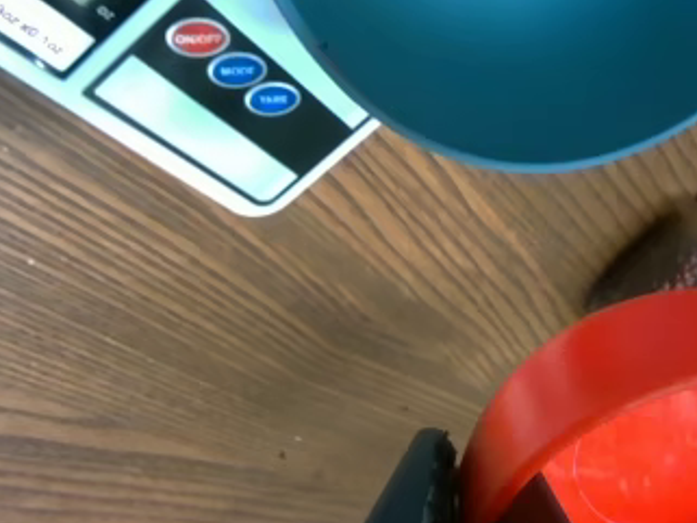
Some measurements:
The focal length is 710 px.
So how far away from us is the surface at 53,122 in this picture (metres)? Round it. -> 0.22 metres
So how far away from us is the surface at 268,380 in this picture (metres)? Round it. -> 0.32 metres
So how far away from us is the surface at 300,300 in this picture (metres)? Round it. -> 0.30 metres
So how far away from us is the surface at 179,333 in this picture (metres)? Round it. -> 0.28 metres
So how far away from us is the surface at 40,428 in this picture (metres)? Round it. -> 0.28 metres
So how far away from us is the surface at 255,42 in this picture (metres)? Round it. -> 0.20 metres
